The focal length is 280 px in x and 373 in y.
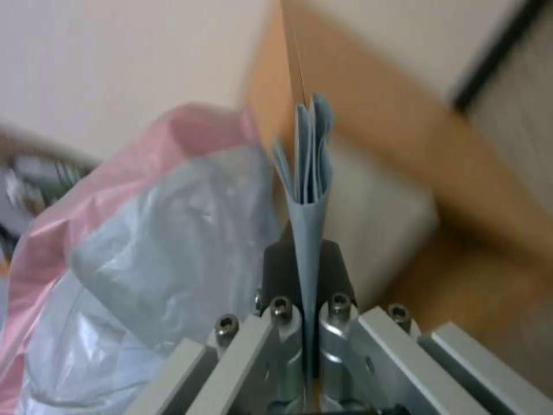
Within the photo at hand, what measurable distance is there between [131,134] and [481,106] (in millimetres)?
751

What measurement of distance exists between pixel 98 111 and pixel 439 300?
0.703 meters

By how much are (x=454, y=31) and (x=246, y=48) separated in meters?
0.411

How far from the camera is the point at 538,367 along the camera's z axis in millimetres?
397

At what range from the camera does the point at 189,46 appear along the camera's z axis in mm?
512

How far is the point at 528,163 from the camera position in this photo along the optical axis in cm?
48.1

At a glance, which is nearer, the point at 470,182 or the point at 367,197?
the point at 367,197

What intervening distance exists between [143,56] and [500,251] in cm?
64.9

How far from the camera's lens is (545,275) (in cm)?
36.7

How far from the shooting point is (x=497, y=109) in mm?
561

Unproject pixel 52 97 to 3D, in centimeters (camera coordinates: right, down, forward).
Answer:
(-42.8, -16.1, 53.0)

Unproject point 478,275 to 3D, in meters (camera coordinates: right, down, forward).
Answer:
(0.327, 0.080, 0.447)

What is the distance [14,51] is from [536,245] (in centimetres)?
83.8

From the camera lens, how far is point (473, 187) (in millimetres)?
365

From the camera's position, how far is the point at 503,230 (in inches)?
13.41

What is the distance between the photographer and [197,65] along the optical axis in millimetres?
530

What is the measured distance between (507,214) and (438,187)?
148 mm

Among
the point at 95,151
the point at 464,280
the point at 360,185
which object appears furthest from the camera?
the point at 95,151

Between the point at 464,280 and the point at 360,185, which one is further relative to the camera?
the point at 464,280

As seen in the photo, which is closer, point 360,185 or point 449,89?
point 360,185

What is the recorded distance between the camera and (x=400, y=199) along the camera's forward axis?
0.288m

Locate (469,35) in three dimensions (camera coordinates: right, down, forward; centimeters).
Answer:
(38.6, -26.1, 55.2)

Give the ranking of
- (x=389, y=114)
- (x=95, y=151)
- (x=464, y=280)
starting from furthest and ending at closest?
(x=95, y=151) → (x=464, y=280) → (x=389, y=114)
